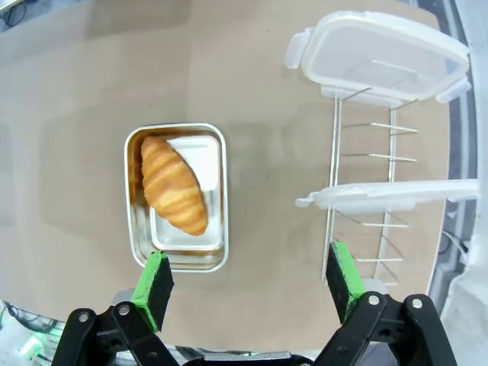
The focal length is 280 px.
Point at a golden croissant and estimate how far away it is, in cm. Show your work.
Pixel: (170, 183)
Edges: (153, 137), (186, 232)
Apparent size = √((186 - 153)² + (232 - 137)²) = 101 px
Physical size ≈ 13.2 cm
Depth = focal length · physical size / apparent size = 280 · 13.2 / 101 = 36.6 cm
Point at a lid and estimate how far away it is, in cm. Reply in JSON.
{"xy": [392, 56], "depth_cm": 24.3}
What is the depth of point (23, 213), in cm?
39.3
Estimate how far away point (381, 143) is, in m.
0.370
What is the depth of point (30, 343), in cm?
54.5
